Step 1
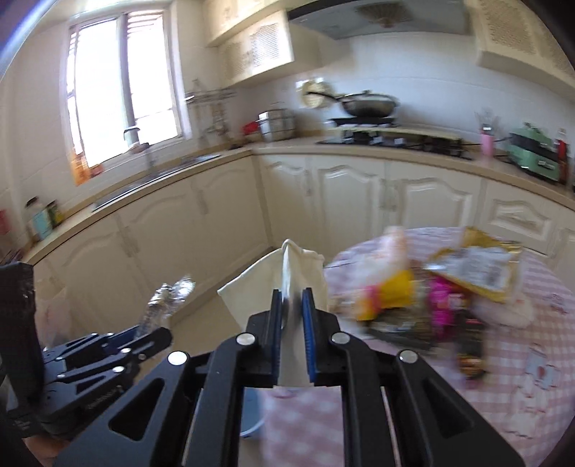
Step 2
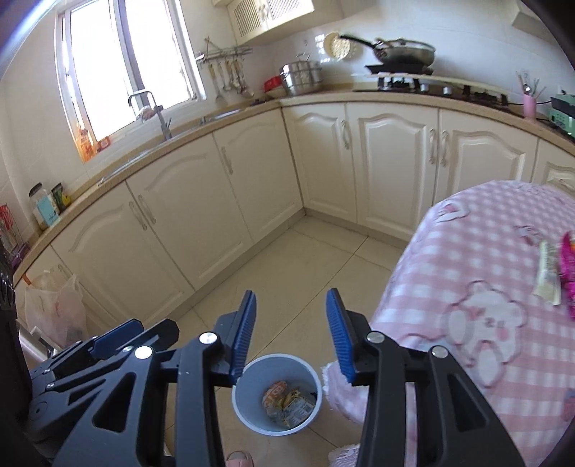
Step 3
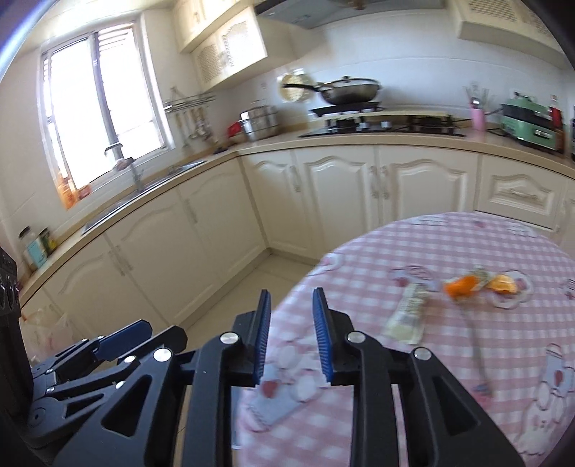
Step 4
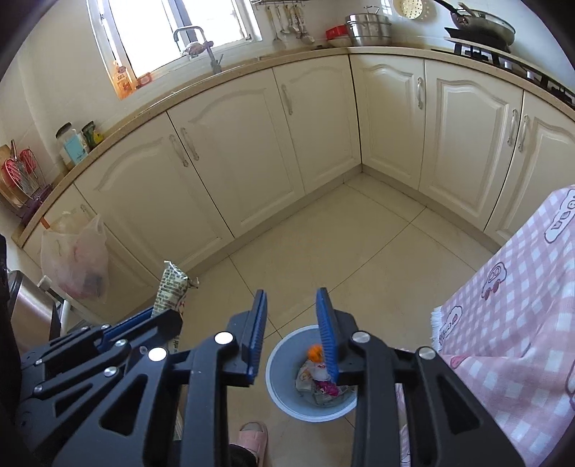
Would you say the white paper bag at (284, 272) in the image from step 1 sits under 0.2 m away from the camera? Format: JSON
{"value": true}
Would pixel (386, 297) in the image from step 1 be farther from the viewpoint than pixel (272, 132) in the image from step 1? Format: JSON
{"value": false}
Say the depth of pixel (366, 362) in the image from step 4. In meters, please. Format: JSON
{"value_m": 0.063}
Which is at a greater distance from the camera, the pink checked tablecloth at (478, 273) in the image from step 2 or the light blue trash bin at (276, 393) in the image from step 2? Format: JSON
{"value": "light blue trash bin"}
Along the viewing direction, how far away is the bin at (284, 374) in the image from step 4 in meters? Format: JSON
{"value_m": 0.529}
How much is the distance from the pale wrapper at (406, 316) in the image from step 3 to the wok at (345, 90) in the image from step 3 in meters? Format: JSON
{"value_m": 1.014}
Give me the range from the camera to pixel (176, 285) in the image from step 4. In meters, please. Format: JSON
{"value_m": 0.131}
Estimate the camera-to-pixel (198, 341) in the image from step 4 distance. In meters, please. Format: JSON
{"value_m": 0.810}
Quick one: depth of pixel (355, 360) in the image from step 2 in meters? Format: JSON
{"value_m": 0.070}
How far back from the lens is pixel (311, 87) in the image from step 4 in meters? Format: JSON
{"value_m": 0.782}
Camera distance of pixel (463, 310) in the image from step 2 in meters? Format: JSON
{"value_m": 0.122}
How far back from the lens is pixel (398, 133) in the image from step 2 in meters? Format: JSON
{"value_m": 0.718}
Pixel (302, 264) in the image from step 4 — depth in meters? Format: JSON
{"value_m": 0.954}
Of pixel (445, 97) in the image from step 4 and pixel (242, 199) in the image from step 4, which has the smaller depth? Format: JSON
{"value": "pixel (445, 97) in the image from step 4"}
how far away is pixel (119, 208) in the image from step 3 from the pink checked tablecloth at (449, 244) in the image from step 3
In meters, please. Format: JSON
{"value_m": 1.163}
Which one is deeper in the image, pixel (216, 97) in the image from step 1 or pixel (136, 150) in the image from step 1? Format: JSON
{"value": "pixel (216, 97) in the image from step 1"}
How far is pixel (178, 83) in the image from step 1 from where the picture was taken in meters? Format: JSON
{"value_m": 1.212}
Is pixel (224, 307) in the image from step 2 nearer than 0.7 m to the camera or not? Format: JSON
{"value": false}
